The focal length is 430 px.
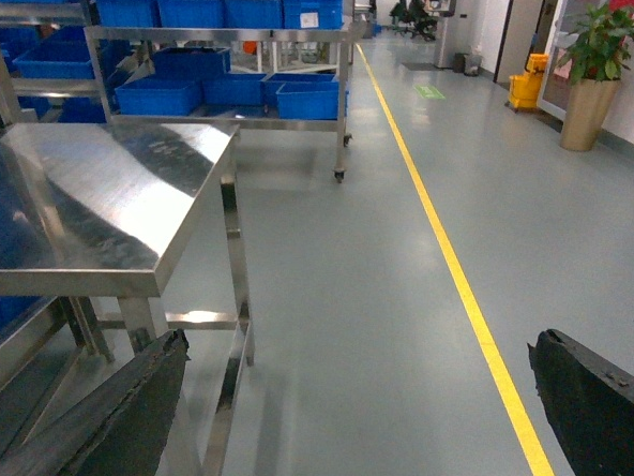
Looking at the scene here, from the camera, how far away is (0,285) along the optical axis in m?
0.51

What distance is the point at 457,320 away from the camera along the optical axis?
1.63 m

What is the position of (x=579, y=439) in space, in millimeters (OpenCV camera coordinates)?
(52, 40, 84)

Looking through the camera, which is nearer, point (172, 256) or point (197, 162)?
point (172, 256)

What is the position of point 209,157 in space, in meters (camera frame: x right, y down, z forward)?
(-0.211, -0.158, 0.847)

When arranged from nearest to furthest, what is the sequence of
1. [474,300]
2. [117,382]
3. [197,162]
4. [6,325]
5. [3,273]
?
[117,382] → [3,273] → [197,162] → [6,325] → [474,300]

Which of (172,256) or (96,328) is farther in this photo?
(96,328)

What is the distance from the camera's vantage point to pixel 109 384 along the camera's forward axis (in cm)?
7.8

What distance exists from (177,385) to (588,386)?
8.5cm

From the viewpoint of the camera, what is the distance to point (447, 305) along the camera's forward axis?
171.2 centimetres

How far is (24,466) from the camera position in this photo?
0.199ft

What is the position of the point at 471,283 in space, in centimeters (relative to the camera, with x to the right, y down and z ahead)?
(66.4, 19.6, 184.3)

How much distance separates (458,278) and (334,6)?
1.67 metres

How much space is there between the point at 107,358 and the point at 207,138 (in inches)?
34.97

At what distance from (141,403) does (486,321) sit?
1716 mm

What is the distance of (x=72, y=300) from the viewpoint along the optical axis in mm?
1297

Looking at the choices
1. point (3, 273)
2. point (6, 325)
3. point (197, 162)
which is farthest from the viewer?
point (6, 325)

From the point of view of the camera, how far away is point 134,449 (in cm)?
7.6

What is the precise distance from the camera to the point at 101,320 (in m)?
1.32

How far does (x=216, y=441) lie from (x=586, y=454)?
1013 millimetres

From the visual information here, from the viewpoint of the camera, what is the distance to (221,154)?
860 mm

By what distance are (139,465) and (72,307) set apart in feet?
4.69

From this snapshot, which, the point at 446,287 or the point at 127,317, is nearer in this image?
the point at 127,317
